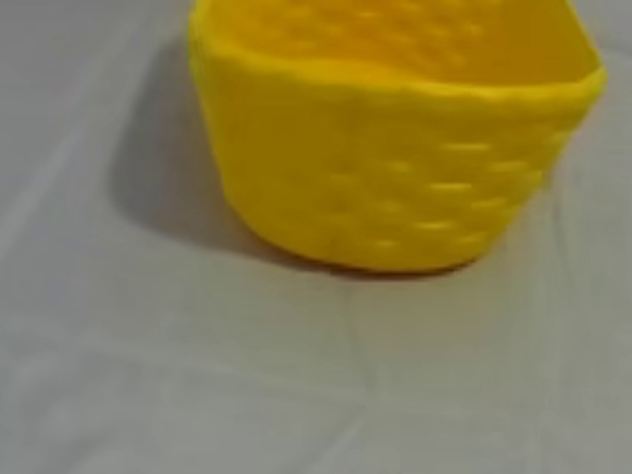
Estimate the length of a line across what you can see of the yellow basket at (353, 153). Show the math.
True span ≈ 17.4 cm
Edge pixels: (203, 106), (589, 106)
Apparent span = 589 - 203 = 386 px
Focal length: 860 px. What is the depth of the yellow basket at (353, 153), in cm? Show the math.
Depth = focal length · true span / apparent span = 860 · 17.4 / 386 = 38.8 cm
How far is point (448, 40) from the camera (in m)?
0.523
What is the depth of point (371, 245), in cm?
41.2
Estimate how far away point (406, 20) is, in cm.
52.6
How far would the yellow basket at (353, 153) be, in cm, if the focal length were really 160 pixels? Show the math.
Depth = focal length · true span / apparent span = 160 · 17.4 / 386 = 7.2 cm
